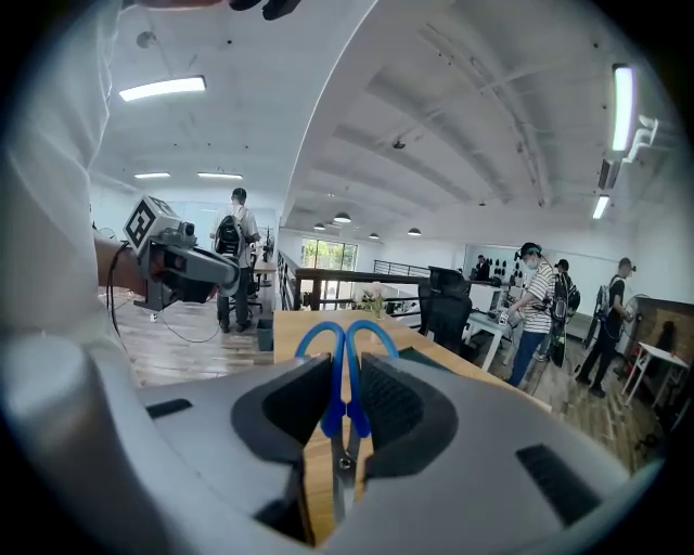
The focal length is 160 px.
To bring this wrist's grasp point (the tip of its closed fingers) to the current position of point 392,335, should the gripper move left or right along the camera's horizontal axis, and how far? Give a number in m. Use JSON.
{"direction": "right", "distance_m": 0.255}

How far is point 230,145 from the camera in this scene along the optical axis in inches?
118.09

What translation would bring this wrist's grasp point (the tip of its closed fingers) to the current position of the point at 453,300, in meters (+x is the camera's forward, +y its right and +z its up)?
(0.901, 0.745, -0.127)

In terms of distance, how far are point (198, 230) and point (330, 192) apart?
15.103ft

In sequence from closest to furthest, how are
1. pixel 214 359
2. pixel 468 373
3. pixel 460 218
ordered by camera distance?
pixel 468 373
pixel 214 359
pixel 460 218

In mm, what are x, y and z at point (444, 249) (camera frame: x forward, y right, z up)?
(5987, 3905, 1006)

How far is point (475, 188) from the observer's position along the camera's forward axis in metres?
3.788

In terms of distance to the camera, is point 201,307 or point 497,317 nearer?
point 497,317

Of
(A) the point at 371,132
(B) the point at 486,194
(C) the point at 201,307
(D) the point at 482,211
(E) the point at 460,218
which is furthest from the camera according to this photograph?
(E) the point at 460,218

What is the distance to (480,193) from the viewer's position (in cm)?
396.9

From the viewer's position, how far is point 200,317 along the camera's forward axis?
2002 mm

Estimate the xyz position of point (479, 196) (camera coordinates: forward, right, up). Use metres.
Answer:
(4.210, 4.372, 2.574)

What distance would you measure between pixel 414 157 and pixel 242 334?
4.891m

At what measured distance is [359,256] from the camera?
6.860 metres

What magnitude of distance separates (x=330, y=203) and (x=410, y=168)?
131.73 inches

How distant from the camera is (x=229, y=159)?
3.638 m

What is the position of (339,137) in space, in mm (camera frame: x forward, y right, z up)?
(2895, -149, 2951)

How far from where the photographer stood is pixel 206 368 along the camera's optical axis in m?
1.165

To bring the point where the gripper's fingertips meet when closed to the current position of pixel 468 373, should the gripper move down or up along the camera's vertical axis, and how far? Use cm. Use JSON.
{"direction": "down", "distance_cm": 36.0}

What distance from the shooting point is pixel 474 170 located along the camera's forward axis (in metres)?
2.842

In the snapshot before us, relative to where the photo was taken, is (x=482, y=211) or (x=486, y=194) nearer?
(x=486, y=194)

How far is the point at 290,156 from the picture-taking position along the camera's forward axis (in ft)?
12.301

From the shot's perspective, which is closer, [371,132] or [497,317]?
[497,317]

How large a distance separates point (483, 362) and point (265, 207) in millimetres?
6056

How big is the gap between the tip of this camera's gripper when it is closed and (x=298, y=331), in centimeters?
75.3

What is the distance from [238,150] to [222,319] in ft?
14.334

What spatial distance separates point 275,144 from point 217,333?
13.792 ft
